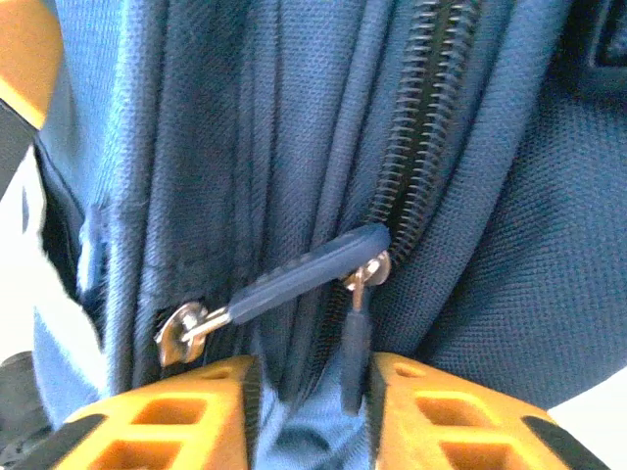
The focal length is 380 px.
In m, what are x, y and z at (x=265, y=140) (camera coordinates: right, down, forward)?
(-0.010, -0.019, 0.077)

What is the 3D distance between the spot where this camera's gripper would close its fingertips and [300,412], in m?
0.018

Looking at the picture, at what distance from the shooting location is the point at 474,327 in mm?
82

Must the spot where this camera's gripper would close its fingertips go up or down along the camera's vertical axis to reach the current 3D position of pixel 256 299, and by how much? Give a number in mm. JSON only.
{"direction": "up", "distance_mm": 22}

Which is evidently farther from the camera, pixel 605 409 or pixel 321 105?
pixel 605 409

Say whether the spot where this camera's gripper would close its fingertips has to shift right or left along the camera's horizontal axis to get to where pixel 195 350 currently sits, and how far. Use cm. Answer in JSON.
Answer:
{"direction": "left", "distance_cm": 2.6}

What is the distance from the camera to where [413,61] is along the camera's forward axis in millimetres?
67

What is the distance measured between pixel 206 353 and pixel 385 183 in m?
0.054

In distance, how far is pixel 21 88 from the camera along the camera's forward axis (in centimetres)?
9.7

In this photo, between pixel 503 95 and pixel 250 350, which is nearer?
pixel 503 95

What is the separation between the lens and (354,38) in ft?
0.217

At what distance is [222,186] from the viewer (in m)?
0.080

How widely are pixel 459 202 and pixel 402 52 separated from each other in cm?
3.0

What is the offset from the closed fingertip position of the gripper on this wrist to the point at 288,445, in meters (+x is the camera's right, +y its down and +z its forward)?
(-0.009, 0.026, 0.017)

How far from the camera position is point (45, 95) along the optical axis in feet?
0.333

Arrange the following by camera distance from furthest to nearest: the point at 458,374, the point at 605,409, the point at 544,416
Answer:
the point at 605,409
the point at 458,374
the point at 544,416

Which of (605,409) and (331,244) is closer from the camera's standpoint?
(331,244)

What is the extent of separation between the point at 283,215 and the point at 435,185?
0.104ft

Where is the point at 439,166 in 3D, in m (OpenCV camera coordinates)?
(0.024, -0.013, 0.074)

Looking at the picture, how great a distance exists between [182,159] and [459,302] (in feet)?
0.216

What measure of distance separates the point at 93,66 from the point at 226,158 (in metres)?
0.037

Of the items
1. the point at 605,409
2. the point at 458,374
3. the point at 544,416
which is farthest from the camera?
the point at 605,409

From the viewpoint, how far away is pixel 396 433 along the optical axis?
0.061 metres

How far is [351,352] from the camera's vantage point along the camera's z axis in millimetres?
84

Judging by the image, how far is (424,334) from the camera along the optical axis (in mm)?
89

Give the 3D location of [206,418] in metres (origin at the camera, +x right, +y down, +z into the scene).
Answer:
(-0.018, 0.031, 0.063)

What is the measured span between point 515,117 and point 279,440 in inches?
4.04
